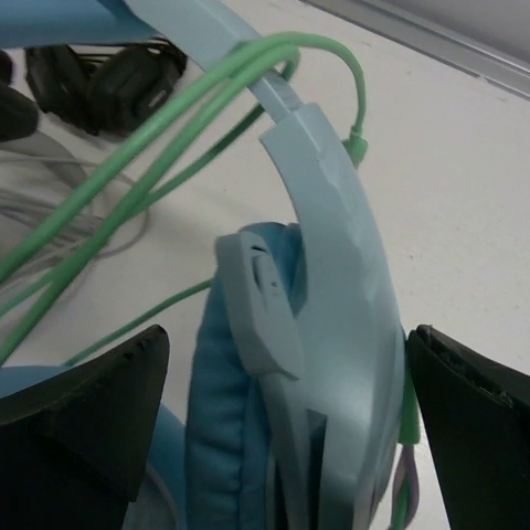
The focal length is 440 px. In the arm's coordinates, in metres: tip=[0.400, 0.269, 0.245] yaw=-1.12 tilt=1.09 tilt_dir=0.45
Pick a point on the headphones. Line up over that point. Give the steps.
Headphones: pixel (97, 93)
Spot straight below the gripper: (287, 336)
Gap right in the picture: about -0.172 m
Gap up in the picture: about 0.237 m
Picture right, in the arm's axes = (cos(yaw), sin(yaw)) = (cos(-1.12), sin(-1.12)) = (0.436, -0.900)
Picture up, in the arm's axes = (-sin(yaw), cos(yaw)) = (0.900, 0.436)
Move = gap right * picture right + gap up * picture up = -0.172 * (0.436, -0.900) + 0.237 * (0.900, 0.436) = (0.138, 0.258) m
Goal = tip + move = (0.400, 0.269) + (0.138, 0.258) = (0.538, 0.527) m
Length of the move = sqrt(0.138^2 + 0.258^2) = 0.293 m
Lined up before the move (within 0.02 m)? 0.293 >= 0.02, so no
